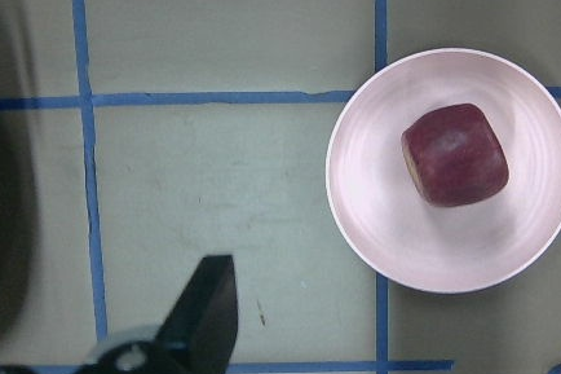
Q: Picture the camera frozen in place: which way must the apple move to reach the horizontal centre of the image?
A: Left
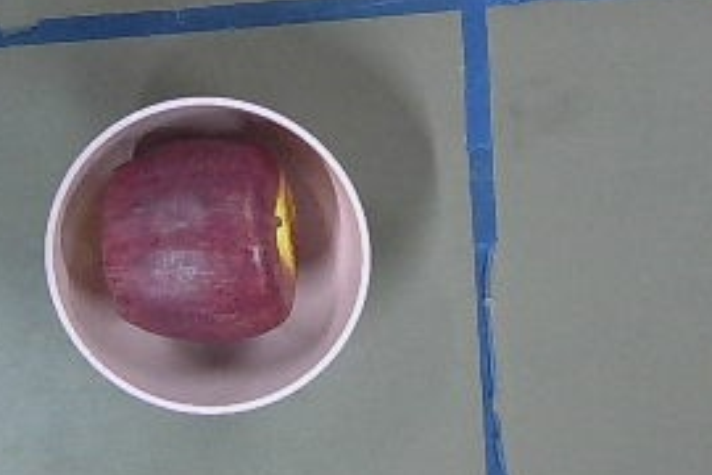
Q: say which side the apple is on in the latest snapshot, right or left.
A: Left
